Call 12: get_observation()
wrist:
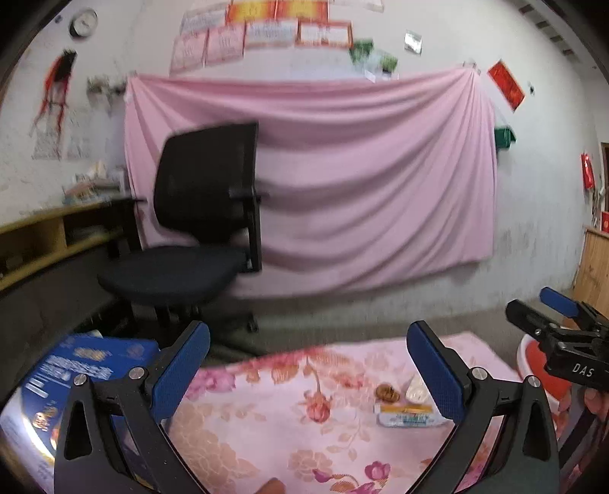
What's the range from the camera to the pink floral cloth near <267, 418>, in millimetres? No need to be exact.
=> 170
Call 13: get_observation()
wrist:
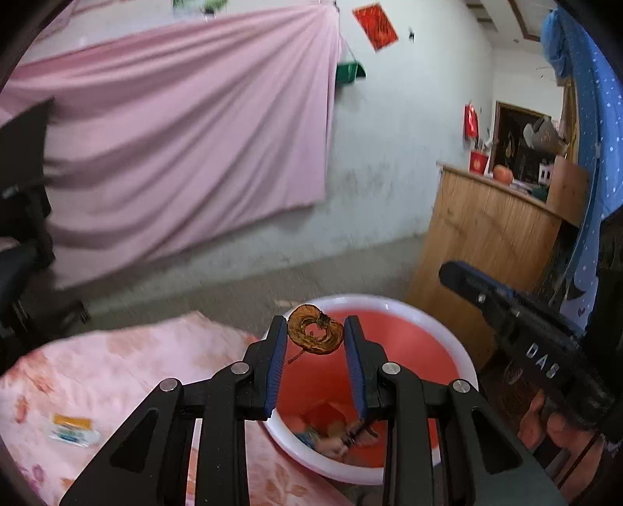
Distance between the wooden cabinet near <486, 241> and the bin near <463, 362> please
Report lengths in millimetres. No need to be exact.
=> 429
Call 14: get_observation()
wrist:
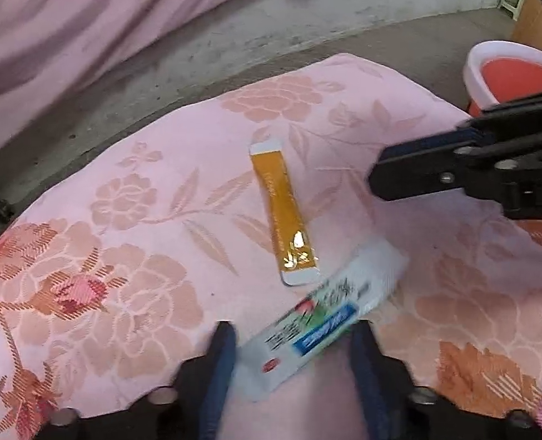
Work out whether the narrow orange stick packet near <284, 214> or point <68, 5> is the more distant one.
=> point <68, 5>
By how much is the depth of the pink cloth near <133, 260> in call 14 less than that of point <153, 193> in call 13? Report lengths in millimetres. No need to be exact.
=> 596
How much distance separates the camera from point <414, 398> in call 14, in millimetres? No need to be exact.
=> 66
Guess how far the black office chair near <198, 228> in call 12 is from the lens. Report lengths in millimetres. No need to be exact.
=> 822
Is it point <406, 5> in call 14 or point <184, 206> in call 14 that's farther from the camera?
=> point <406, 5> in call 14
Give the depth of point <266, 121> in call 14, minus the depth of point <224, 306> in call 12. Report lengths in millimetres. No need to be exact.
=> -922
